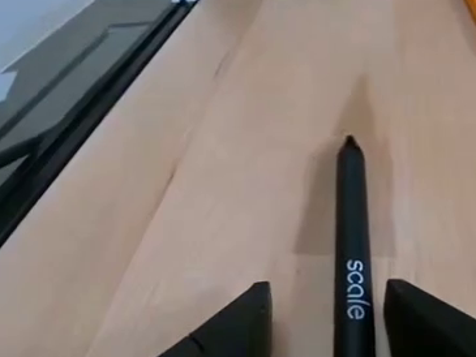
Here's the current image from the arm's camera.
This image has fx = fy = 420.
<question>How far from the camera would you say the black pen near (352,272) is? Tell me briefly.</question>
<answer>4.1 inches or so.</answer>
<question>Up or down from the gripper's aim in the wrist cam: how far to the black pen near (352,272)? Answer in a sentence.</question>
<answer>I'd say 0.3 inches up.</answer>
